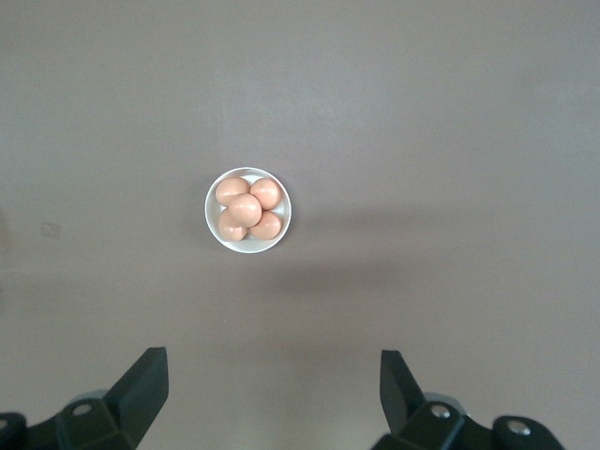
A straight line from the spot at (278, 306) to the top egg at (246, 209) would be 18.3 cm long.
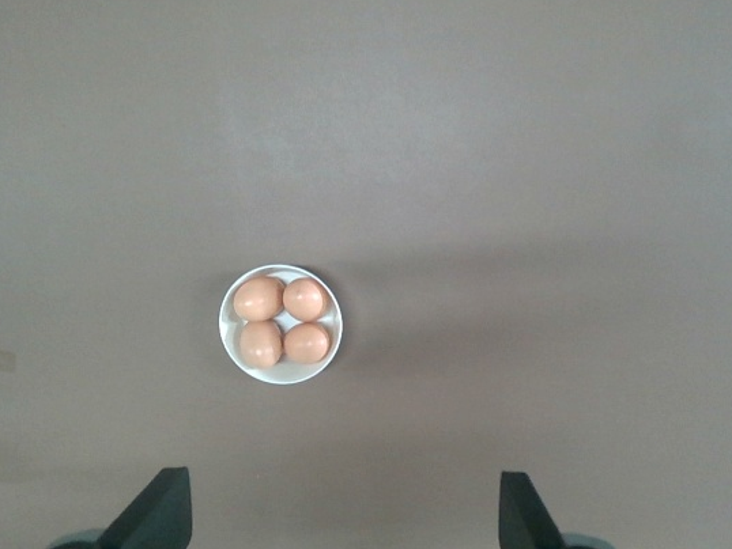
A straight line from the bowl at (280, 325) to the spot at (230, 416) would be 12.7 cm long.
